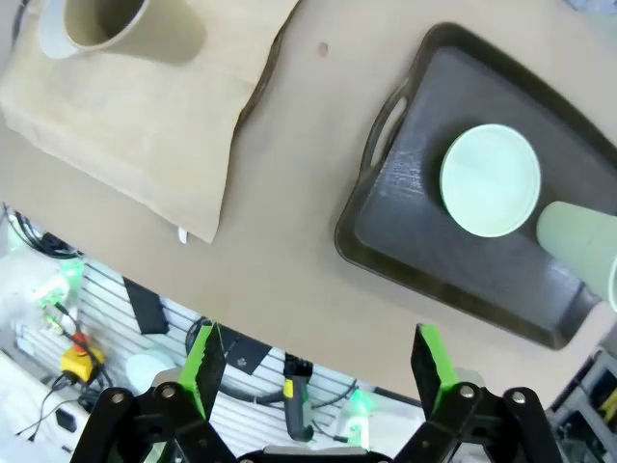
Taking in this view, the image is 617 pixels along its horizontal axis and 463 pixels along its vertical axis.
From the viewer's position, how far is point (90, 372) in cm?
59.2

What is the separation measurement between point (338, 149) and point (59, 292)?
1.993ft

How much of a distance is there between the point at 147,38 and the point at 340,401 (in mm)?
670

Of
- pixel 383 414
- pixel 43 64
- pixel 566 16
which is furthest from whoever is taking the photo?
pixel 383 414

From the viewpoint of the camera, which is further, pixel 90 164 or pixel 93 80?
pixel 90 164

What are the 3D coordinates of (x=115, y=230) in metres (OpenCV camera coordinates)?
(-0.259, -0.013, 0.408)

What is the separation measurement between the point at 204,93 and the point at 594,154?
48.6cm

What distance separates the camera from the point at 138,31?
0.198 m

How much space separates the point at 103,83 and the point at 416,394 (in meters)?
0.590

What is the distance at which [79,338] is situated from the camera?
597 mm

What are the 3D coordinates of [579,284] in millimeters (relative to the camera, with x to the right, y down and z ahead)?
(383, 64, 396)

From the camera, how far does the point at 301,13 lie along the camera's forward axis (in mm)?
322

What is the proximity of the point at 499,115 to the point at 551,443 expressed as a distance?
0.366 metres

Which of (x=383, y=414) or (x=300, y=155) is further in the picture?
(x=383, y=414)

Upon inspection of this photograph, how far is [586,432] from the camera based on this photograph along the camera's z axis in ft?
3.975

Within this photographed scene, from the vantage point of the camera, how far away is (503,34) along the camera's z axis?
1.023 feet

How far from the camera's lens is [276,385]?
0.643 metres

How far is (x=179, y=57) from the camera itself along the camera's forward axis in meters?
0.308

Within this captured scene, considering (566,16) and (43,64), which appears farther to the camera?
(43,64)

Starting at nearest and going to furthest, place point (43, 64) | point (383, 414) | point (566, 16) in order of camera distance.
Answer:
1. point (566, 16)
2. point (43, 64)
3. point (383, 414)

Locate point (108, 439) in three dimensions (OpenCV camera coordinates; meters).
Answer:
(-0.054, 0.053, 0.071)

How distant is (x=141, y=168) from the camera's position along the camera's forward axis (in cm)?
36.5

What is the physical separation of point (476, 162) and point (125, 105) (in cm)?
39.4
